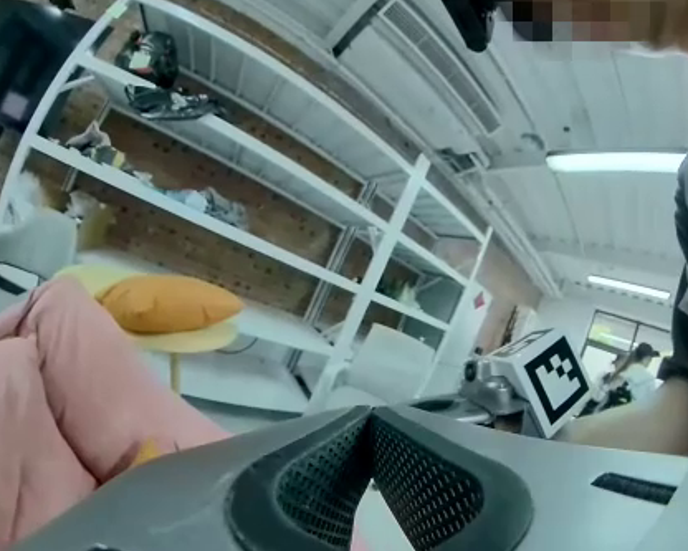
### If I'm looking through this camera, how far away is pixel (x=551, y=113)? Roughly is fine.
Looks like 144cm.

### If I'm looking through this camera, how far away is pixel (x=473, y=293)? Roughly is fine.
Looks like 220cm.

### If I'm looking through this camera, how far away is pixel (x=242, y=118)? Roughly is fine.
Looks like 159cm.

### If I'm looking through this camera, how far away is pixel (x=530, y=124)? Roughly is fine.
Looks like 169cm.

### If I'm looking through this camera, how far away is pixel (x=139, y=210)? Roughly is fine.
Looks like 141cm.

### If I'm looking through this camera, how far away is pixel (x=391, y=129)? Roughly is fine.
Looks like 217cm.

